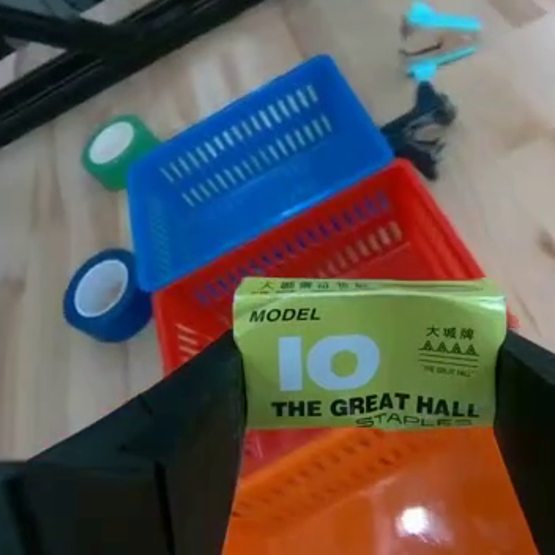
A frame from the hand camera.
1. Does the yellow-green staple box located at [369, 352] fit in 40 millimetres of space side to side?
yes
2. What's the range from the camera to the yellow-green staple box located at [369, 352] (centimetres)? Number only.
9.8
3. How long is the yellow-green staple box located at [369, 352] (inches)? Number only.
1.9
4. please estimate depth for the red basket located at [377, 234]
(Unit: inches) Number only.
11.2
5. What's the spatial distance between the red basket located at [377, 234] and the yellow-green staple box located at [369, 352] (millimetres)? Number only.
192
